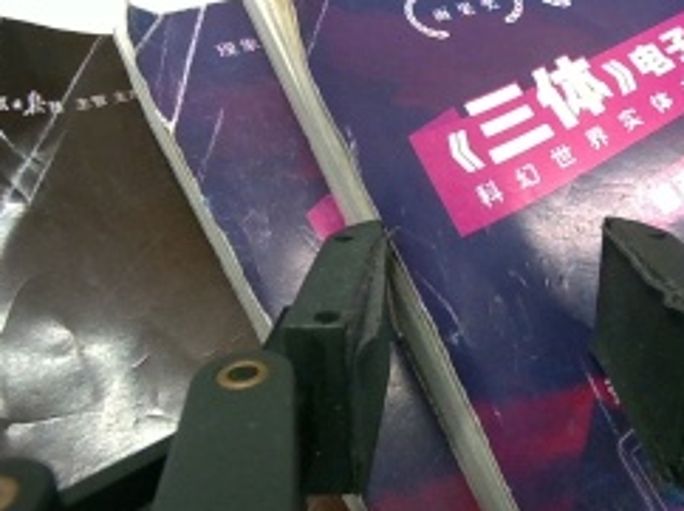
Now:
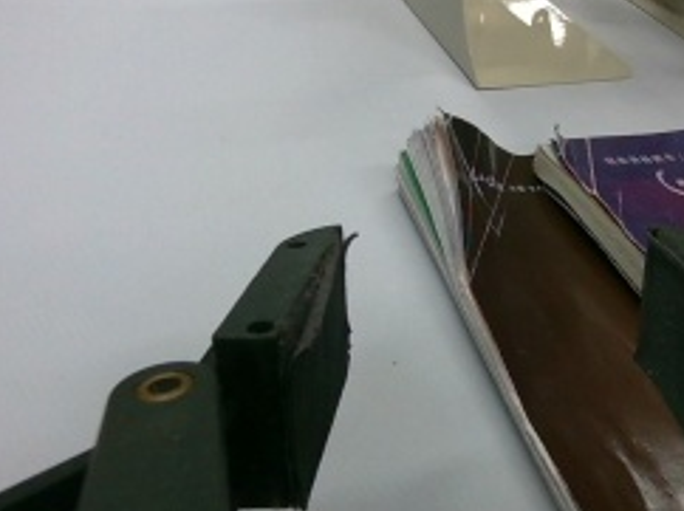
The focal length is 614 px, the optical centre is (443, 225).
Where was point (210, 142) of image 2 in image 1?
out of view
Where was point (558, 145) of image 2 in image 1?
[138, 30]
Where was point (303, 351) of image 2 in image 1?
on the gripper
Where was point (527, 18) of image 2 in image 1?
out of view
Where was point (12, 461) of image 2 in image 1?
out of view
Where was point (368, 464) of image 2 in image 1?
out of view
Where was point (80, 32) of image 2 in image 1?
out of view
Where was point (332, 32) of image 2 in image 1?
out of view
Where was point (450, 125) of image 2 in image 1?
out of view
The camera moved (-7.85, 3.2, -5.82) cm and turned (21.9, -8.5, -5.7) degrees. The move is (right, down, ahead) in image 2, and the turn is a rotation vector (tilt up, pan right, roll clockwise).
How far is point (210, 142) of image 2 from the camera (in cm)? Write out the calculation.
Match in image 1: out of view, so can't triangulate
Depth by eye ≈ 21.7 cm
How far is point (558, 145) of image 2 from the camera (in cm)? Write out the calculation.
Match in image 1: (138, 30)
Lens distortion: small
Without the rotation = (138, 30) rotated by (-21.9, 8.5, 5.7) degrees = (264, 253)
Shift in x = 264 - 558 = -294 px
Pixels from centre = 264 - 443 = -179 px
Depth = (focal length * move right - pixels from centre * move ahead) / shift = (614 * (-7.85) - (-179) * (-5.82)) / (-294) = (-4819.9 - 1041.78) / (-294) = -5861.68 / (-294) = 19.9 cm
